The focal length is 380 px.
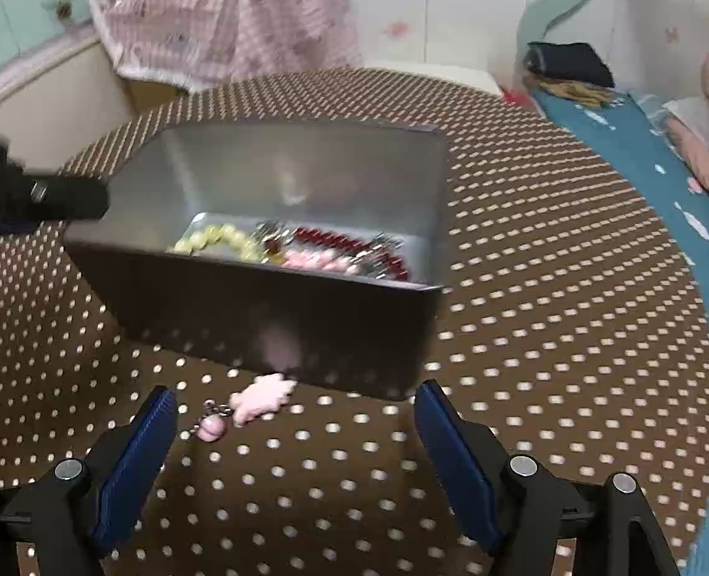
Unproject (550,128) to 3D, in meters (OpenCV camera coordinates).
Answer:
(0.196, -0.152, 0.315)

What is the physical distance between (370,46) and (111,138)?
136.3 centimetres

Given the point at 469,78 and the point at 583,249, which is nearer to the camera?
the point at 583,249

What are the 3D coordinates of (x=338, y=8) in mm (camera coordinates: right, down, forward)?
(-11, -964, 1070)

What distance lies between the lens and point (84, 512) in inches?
2.07

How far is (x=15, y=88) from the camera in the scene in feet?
1.680

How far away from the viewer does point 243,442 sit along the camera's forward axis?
0.137m

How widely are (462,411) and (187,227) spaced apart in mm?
180

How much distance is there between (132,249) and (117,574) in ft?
0.415

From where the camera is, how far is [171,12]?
67.2cm

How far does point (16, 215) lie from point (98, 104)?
3.342 feet

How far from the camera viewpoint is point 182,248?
7.86 inches

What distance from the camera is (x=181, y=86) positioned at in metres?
0.798

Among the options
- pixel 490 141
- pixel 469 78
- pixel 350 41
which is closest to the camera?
pixel 490 141

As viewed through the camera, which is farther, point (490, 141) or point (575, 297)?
point (490, 141)

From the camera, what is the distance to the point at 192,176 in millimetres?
198

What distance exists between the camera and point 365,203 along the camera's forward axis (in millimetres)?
196

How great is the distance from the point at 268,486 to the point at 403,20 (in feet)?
5.302

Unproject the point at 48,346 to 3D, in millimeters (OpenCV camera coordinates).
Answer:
(-168, 33, 161)

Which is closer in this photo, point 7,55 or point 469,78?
point 7,55

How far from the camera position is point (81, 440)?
0.426 ft

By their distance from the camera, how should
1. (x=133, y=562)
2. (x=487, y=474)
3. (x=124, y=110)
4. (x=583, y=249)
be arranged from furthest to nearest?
1. (x=124, y=110)
2. (x=583, y=249)
3. (x=133, y=562)
4. (x=487, y=474)

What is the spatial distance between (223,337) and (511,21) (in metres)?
1.638
